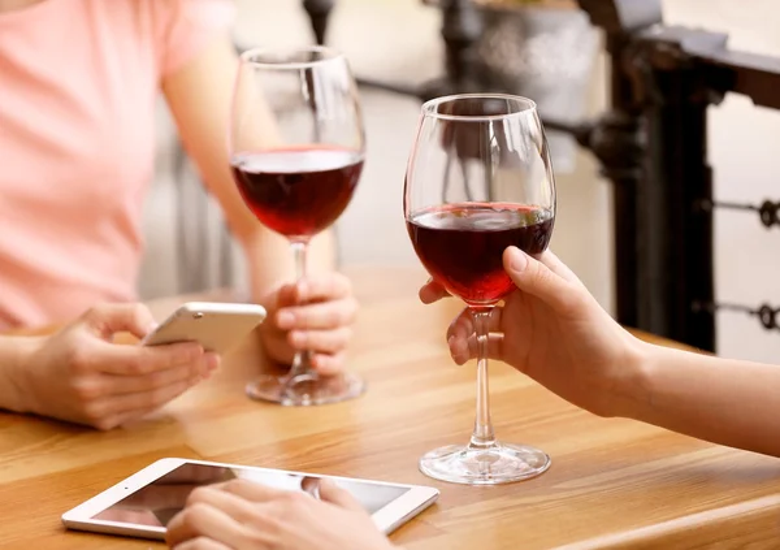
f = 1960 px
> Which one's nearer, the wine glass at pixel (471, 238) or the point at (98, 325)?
The wine glass at pixel (471, 238)
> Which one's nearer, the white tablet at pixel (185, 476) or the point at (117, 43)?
The white tablet at pixel (185, 476)
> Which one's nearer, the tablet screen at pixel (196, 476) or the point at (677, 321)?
The tablet screen at pixel (196, 476)
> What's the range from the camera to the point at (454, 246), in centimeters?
104.7 cm
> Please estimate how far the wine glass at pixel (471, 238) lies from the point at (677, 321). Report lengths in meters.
0.571 m
